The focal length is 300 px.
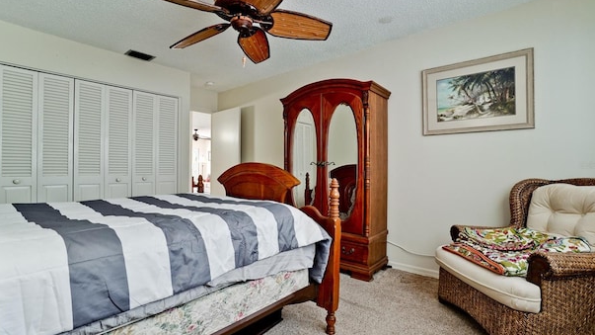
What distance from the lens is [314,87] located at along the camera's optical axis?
3.10 meters

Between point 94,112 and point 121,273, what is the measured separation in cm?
310

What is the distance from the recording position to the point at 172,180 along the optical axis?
4073mm

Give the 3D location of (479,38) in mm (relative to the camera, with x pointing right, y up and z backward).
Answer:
(1609, 1145, -2629)

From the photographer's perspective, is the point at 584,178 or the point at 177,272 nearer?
the point at 177,272

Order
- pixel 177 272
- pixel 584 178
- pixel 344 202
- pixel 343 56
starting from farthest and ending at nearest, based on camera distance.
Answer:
pixel 343 56, pixel 344 202, pixel 584 178, pixel 177 272

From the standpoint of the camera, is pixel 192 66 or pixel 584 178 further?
pixel 192 66

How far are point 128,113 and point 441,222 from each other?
3.74m

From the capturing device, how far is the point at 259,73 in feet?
13.8

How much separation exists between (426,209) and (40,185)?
391 cm

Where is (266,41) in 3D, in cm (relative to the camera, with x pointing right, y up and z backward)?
(-22, 90, -214)

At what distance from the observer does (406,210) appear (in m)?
3.03

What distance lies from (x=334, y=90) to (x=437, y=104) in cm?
98

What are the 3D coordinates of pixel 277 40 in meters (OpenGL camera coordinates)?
(-0.21, 1.34, -3.13)

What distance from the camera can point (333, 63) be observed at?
363 centimetres

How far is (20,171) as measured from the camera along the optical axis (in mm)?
2948

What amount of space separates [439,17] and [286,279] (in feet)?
8.35

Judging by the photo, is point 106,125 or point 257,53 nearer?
point 257,53

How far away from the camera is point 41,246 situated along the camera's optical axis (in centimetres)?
93

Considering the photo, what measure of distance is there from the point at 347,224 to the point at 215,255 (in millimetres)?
1818

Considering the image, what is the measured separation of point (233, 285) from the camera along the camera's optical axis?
1409mm

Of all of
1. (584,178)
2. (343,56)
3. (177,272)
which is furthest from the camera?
(343,56)

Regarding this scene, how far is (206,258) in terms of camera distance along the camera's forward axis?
126 centimetres
